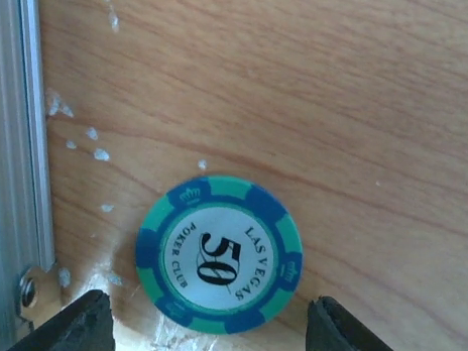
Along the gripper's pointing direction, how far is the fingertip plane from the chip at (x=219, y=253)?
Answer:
6 millimetres.
